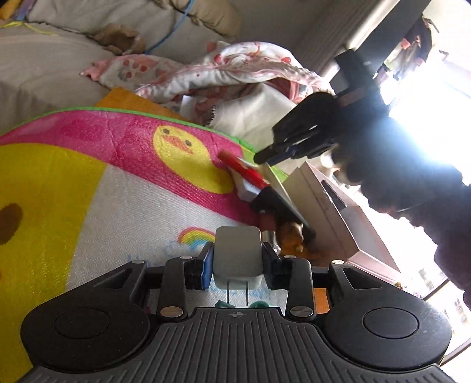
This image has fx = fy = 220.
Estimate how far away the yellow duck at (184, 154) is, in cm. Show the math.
Physical size ≈ 12.3 cm
Opposite edges: (155, 130), (231, 192)
Size in pixels = sqrt((231 - 155)^2 + (192 - 130)^2) = 98 px
Distance from the camera = focal length * physical size / size in pixels = 220 * 12.3 / 98 = 27.6 cm
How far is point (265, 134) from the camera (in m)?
0.44
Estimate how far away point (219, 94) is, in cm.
42.5
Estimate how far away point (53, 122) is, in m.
0.16
